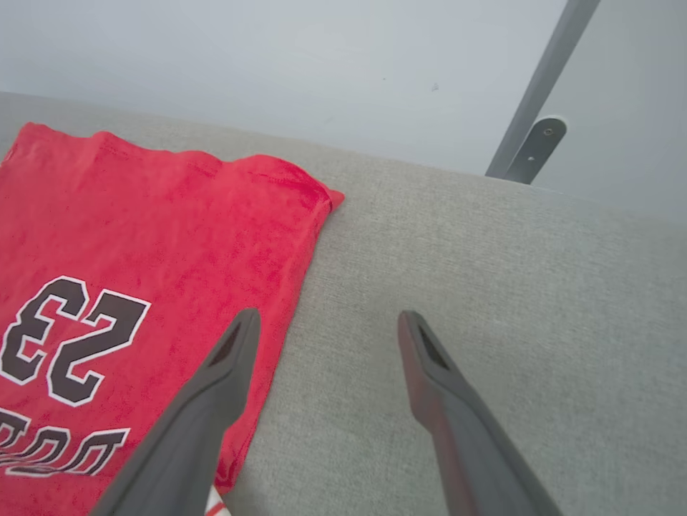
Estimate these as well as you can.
Operator: Depth to the point at column 224, row 57, please.
Robot: ~46.9 cm
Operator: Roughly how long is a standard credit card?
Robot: About 8.6 centimetres
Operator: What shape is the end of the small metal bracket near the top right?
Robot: Its upper end is rounded.
Operator: depth of the bolted bracket at column 535, row 146
Robot: ~52.2 cm
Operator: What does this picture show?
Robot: A red garment with dark, white-edged lettering lies on a grey surface, with two dark gripper fingers in front and a pale wall or panel behind.
